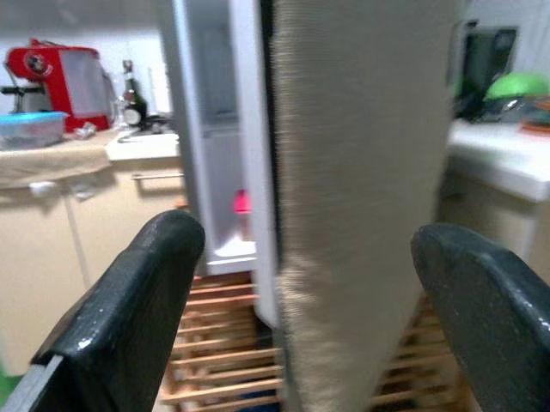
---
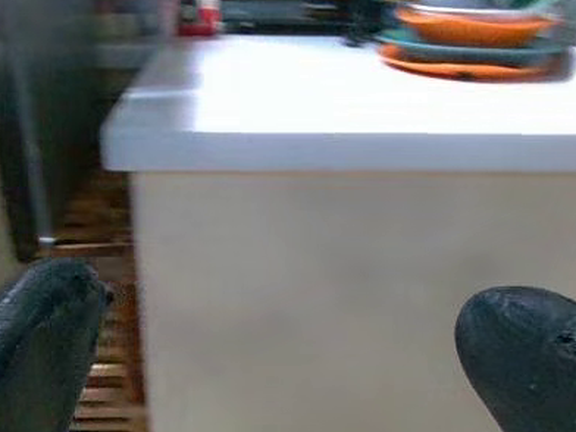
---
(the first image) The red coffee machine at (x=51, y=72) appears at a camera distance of 1064 millimetres.
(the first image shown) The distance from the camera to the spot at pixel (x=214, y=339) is 809 millimetres.
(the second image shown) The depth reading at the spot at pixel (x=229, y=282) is 544 millimetres.
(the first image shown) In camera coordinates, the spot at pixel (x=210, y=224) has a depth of 553 millimetres.
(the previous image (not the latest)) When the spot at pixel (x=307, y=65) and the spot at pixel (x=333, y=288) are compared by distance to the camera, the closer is the spot at pixel (x=307, y=65).
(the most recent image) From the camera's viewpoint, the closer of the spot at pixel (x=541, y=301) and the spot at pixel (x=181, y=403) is the spot at pixel (x=541, y=301).
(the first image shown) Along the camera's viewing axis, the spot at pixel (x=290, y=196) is 229 millimetres out.
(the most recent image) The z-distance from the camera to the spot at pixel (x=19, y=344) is 68 millimetres.
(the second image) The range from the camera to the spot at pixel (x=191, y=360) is 583 millimetres.
